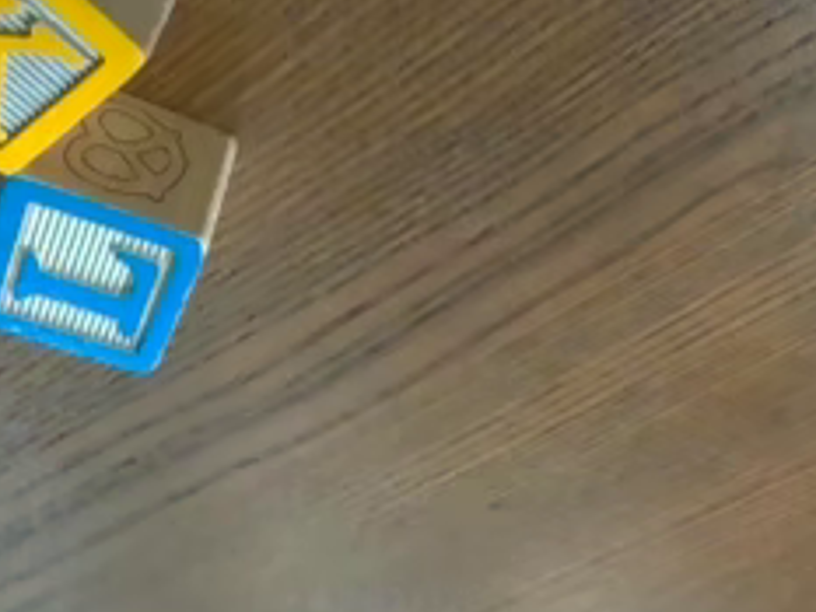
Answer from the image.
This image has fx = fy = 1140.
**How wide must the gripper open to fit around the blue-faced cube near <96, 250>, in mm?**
Approx. 29 millimetres

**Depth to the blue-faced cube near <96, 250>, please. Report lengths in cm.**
Approx. 16.7 centimetres

